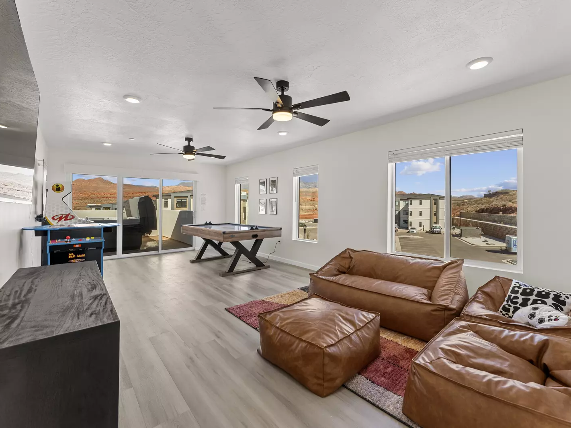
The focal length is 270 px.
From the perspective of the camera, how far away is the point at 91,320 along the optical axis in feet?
3.41

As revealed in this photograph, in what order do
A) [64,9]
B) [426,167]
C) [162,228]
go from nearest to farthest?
[64,9]
[426,167]
[162,228]

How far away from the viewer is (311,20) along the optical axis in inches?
72.5

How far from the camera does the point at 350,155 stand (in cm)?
456

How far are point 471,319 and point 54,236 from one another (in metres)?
4.76

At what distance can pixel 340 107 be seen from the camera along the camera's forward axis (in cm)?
335

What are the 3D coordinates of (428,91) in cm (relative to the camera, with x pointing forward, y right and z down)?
(289, 156, -133)

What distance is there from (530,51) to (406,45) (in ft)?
3.42

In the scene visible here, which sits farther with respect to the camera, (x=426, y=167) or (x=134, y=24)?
(x=426, y=167)

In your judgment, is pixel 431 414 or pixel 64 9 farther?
pixel 64 9

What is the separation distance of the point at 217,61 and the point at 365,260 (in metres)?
2.76

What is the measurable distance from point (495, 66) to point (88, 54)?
11.5 ft

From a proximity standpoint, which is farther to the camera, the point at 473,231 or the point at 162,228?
the point at 162,228

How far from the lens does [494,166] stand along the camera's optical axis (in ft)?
10.4

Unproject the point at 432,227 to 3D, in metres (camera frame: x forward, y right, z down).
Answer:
(3.75, 2.08, 0.19)

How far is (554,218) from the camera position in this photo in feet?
8.69

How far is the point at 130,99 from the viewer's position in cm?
312

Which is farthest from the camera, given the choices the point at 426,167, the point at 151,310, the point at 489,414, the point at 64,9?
the point at 426,167

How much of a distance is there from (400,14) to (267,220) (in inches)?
199

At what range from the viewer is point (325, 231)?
5003 mm

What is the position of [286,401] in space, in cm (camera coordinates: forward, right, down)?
(170, 1, 118)

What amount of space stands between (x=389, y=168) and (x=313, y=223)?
1.89m

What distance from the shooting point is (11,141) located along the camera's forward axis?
1369 mm
